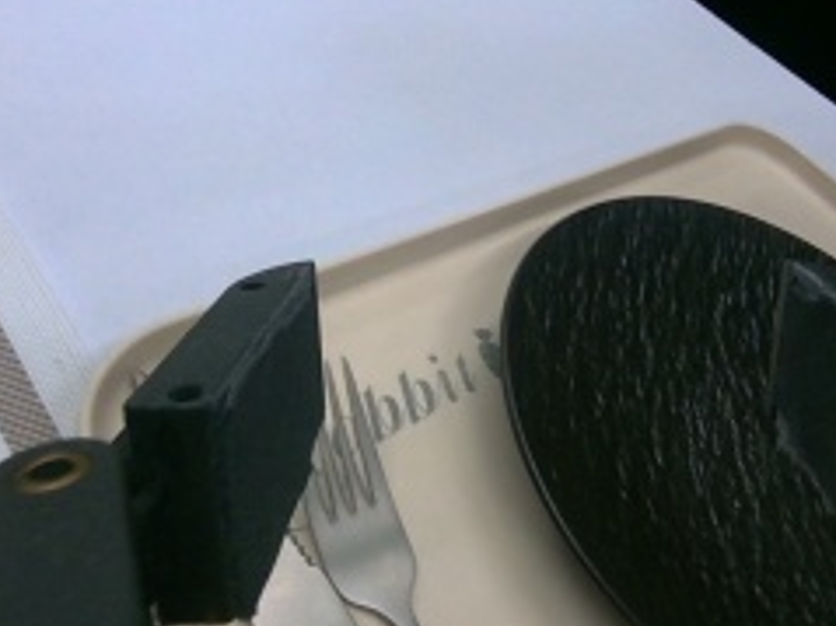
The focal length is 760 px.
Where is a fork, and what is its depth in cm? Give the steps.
Location: (358, 533)
Edges: (324, 560), (404, 535)
Size in pixels = √((404 - 324)² + (560 - 535)²) = 84 px
Real size ≈ 2.2 cm
Distance from the camera = focal length · real size / size in pixels = 760 · 2.2 / 84 = 19.9 cm
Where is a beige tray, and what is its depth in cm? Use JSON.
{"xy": [519, 617], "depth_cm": 20.2}
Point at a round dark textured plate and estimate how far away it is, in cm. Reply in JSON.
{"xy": [701, 529], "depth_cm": 22.7}
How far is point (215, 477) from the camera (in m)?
0.069
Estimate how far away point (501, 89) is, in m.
0.390
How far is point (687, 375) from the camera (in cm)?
27.2
